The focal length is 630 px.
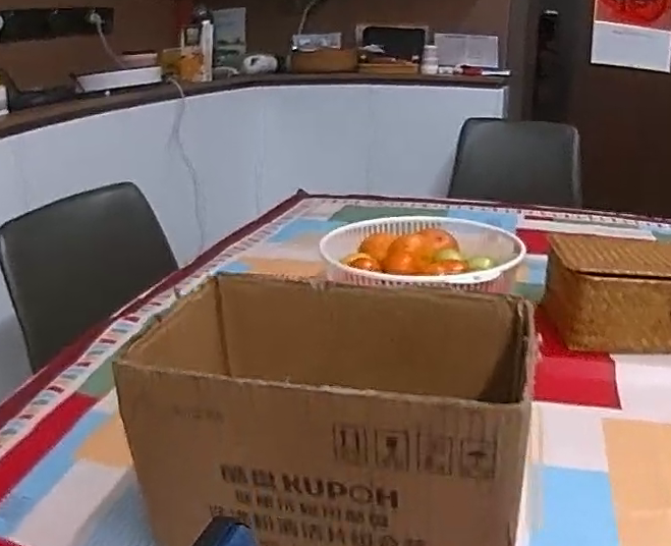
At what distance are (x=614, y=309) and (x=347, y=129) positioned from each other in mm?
1678

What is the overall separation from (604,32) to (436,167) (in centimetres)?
92.9

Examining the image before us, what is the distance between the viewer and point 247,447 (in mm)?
324

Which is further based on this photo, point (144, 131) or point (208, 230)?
point (208, 230)

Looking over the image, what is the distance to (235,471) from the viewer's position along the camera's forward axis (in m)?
0.33

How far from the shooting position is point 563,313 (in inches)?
26.16

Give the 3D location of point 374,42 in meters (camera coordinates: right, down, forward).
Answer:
(0.113, -0.876, 2.284)

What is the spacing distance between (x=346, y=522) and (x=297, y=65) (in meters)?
2.17

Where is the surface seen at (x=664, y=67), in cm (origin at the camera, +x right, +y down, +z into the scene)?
(126.6, -86.7, 218.4)

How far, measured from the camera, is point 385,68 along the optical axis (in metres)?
2.19

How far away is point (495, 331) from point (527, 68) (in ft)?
6.91

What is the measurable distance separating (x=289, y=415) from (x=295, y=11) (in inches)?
92.77

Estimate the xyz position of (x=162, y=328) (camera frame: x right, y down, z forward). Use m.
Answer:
(-0.113, 0.033, 0.396)

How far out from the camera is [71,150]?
1355 millimetres

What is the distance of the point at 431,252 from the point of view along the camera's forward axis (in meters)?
0.81

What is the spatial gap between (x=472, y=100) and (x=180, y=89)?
95.3cm

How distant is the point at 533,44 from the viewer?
2249mm

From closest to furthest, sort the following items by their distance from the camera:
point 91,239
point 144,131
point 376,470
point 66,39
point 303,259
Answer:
1. point 376,470
2. point 303,259
3. point 91,239
4. point 144,131
5. point 66,39

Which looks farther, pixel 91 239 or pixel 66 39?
pixel 66 39

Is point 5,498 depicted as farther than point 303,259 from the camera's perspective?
No

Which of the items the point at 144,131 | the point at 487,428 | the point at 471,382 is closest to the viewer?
the point at 487,428

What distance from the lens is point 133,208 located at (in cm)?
116.7

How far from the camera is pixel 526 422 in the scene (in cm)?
28.0
